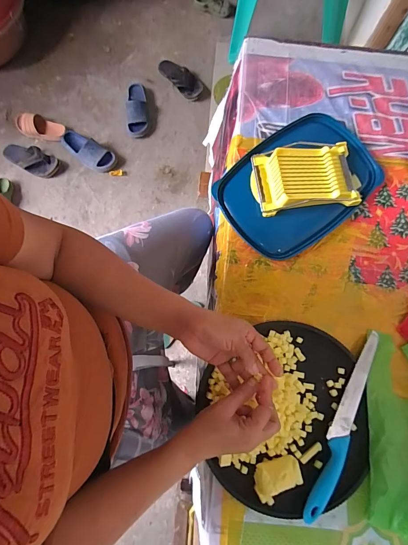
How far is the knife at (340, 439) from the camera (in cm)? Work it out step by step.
Opposite edges: (372, 331), (313, 522)
Real size across the view ≈ 32.4 cm
Apparent size = √((372 - 313)² + (522 - 331)²) = 200 px
Focal length ≈ 310 px
Depth = focal length × real size / apparent size = 310 × 32.4 / 200 = 50.2 cm
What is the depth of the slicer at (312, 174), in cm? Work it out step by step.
Opposite edges: (252, 194), (360, 181)
Real size across the view ≈ 20.7 cm
Apparent size = √((360 - 252)² + (194 - 181)²) = 109 px
Depth = focal length × real size / apparent size = 310 × 20.7 / 109 = 58.9 cm
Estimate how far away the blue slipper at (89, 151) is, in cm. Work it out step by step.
Opposite edges: (61, 137), (114, 167)
Real size across the view ≈ 26.9 cm
Apparent size = √((114 - 61)² + (167 - 137)²) = 61 px
Depth = focal length × real size / apparent size = 310 × 26.9 / 61 = 136.7 cm
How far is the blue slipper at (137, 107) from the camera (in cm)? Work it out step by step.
Opposite edges: (135, 83), (139, 138)
Real size across the view ≈ 25.0 cm
Apparent size = √((139 - 135)² + (138 - 83)²) = 55 px
Depth = focal length × real size / apparent size = 310 × 25.0 / 55 = 140.9 cm
